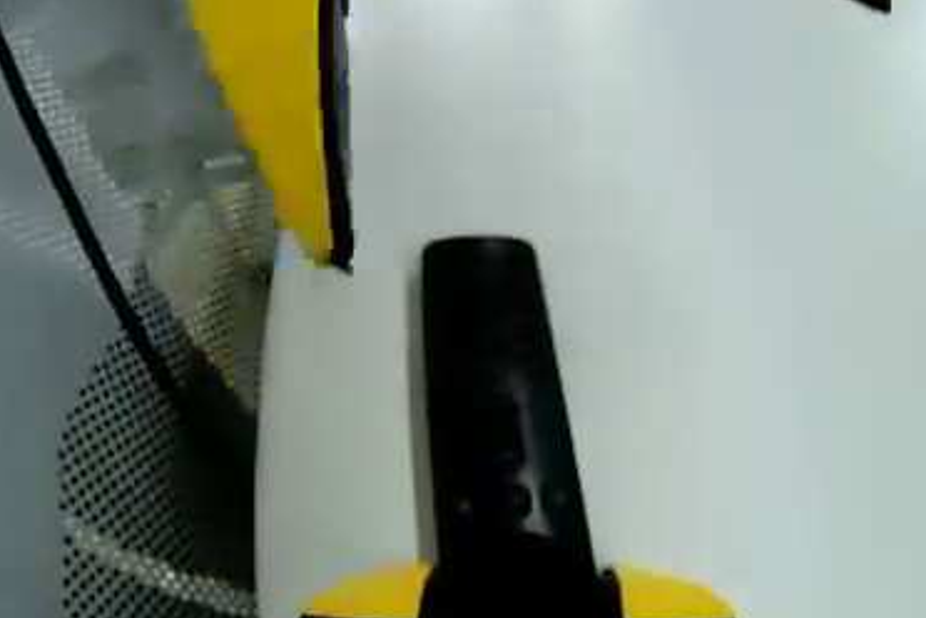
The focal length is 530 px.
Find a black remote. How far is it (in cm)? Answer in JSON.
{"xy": [521, 594], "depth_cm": 10.2}
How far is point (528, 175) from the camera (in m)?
0.203
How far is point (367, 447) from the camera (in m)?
0.140
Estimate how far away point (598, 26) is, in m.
0.280
